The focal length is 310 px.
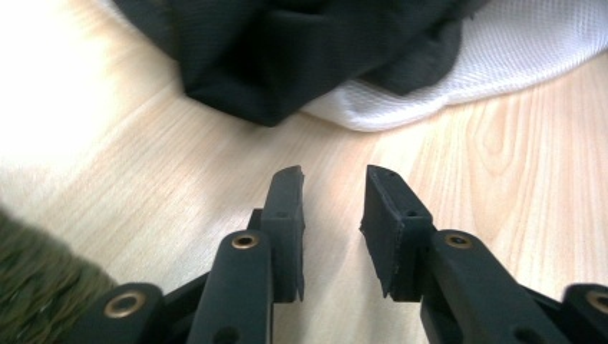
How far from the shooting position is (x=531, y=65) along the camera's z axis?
19.8 centimetres

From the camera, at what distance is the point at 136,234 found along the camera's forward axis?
0.341 feet

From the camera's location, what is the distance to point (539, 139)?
169mm

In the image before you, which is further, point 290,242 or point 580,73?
point 580,73

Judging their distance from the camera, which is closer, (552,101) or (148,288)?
(148,288)

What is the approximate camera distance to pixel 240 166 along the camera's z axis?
126 millimetres

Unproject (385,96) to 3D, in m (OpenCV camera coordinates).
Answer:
(0.041, -0.038, 0.158)

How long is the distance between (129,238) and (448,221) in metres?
0.120

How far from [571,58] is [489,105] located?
9.2 centimetres

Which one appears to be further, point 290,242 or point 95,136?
point 95,136

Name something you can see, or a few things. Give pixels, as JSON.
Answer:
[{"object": "garment", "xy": [301, 49]}, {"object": "basket", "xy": [27, 285]}]

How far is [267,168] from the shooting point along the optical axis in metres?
0.129

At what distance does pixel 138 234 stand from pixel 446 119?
15.3 centimetres

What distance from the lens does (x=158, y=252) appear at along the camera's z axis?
10.2cm

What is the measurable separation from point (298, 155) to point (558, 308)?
0.322 ft

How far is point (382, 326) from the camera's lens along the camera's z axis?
0.341 ft

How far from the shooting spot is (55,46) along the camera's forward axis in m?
0.146

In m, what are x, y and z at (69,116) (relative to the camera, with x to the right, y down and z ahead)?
(-0.096, -0.023, 0.126)
